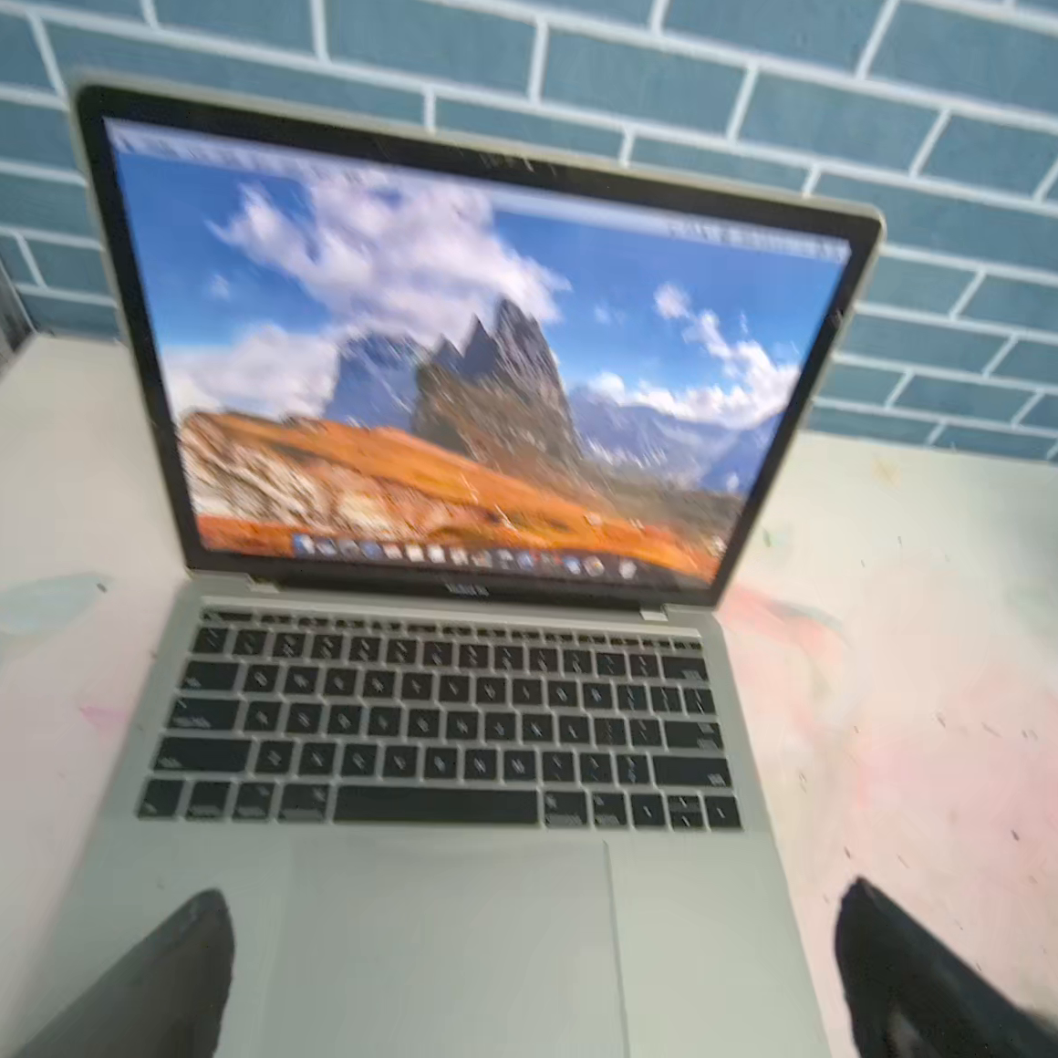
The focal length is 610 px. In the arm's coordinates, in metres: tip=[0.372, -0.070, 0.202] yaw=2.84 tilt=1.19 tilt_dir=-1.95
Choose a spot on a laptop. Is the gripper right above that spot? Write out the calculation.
Laptop: at (481, 357)
Where the gripper would land: (442, 1028)
Error right in the image ≈ -0.012 m, after correcting for the viewing angle (in raw pixels, the point is right of the landing spot)
Error up in the image ≈ 0.212 m
Image right, in the arm's axes = (cos(yaw), sin(yaw)) = (cos(2.84), sin(2.84)) = (-0.955, 0.297)
Image up, in the arm's axes = (-sin(yaw), cos(yaw)) = (-0.297, -0.955)
Move = error right * image right + error up * image up = -0.012 * (-0.955, 0.297) + 0.212 * (-0.297, -0.955) = (-0.052, -0.206) m
Goal = tip + move = (0.372, -0.070) + (-0.052, -0.206) = (0.320, -0.276) m
Length of the move = sqrt((-0.052)^2 + (-0.206)^2) = 0.212 m
Lined up (within 0.02 m)? 0.212 >= 0.02, so no
